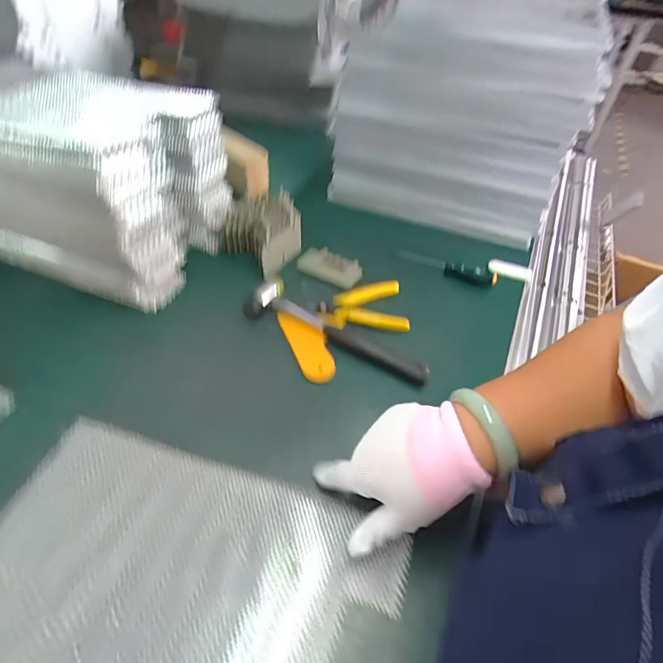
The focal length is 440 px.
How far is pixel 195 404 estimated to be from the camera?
56.0 cm

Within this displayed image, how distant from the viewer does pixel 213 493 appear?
0.382 metres

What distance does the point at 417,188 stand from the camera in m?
0.669

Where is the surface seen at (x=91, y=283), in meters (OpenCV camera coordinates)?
(-0.303, -0.060, 0.552)

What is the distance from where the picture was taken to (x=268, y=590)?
33.8 cm

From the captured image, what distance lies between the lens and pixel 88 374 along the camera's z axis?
550 mm

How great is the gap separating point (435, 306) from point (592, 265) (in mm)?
567

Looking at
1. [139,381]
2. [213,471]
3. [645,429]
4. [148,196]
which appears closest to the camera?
[645,429]

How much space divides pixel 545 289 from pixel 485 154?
33.4cm

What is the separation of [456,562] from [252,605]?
160 mm

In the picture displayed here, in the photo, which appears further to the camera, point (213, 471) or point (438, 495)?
point (213, 471)

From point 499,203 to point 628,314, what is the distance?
1.315ft

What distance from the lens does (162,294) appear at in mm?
543

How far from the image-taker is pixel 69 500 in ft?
1.225

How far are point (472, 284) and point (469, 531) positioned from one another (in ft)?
1.161

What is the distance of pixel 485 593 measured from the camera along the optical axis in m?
0.329

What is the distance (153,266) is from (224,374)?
15.6 cm

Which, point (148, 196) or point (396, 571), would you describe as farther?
point (148, 196)

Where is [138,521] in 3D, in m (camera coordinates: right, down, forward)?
(-0.161, 0.158, 0.365)

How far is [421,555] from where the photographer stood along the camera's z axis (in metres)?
0.349

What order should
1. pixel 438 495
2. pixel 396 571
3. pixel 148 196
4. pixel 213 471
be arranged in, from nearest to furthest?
pixel 438 495, pixel 396 571, pixel 213 471, pixel 148 196

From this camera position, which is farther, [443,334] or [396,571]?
[443,334]

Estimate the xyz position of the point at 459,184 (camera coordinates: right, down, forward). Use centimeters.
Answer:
(18.9, -21.7, 64.4)
